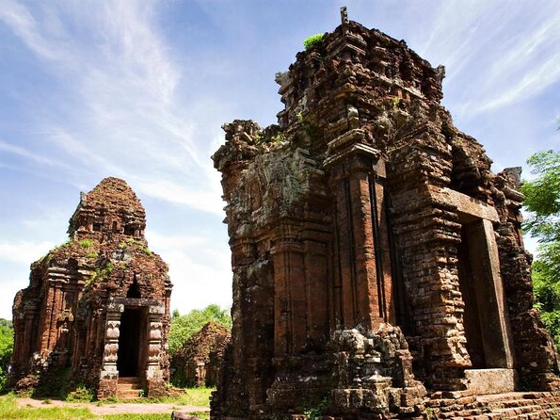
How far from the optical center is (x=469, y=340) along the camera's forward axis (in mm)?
9056

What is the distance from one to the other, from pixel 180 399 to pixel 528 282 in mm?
14911

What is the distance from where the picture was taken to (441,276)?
25.5 ft

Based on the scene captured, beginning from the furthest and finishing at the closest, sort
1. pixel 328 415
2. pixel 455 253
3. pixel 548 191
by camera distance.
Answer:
1. pixel 548 191
2. pixel 455 253
3. pixel 328 415

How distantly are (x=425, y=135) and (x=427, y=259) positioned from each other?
2240 mm

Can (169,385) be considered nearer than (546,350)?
No

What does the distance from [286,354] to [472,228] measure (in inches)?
169

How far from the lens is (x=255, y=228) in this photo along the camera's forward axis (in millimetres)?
9915

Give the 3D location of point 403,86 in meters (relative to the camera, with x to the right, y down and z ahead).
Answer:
(2.78, -2.79, 11.03)

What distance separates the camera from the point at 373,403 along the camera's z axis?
20.9ft

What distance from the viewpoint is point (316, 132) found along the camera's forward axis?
9841 mm

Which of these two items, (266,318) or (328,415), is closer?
(328,415)

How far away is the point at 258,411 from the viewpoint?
797 centimetres

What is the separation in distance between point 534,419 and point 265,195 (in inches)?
229

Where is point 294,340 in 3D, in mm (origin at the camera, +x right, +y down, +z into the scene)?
(246, 2275, 8505)

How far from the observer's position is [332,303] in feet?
28.4

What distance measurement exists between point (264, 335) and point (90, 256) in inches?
755

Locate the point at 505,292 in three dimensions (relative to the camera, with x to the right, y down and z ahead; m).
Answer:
(4.25, 1.55, 9.22)

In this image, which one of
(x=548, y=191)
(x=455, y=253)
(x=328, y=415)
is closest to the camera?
(x=328, y=415)

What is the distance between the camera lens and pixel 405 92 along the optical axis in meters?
11.0

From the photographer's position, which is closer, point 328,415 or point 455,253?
point 328,415

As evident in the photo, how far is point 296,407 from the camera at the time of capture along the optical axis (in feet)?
24.5

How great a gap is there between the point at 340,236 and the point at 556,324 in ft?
57.5
